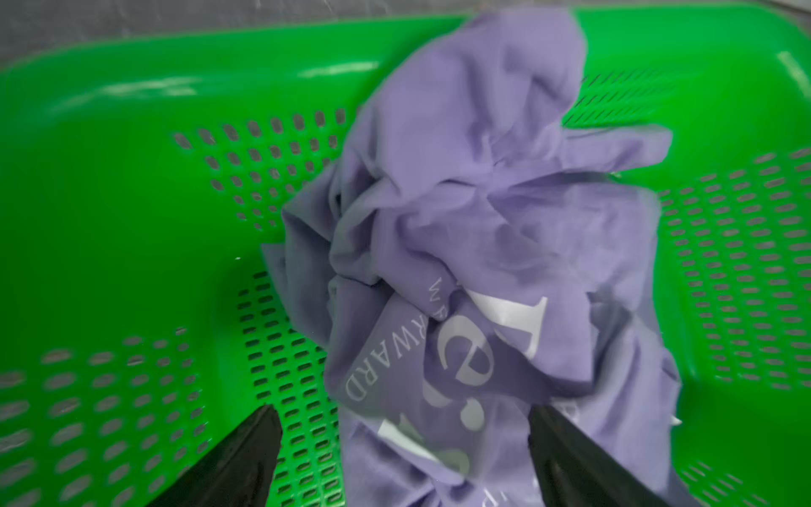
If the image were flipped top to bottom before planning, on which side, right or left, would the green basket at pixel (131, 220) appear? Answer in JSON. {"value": "left"}
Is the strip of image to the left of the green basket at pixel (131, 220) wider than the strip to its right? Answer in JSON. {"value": "no"}
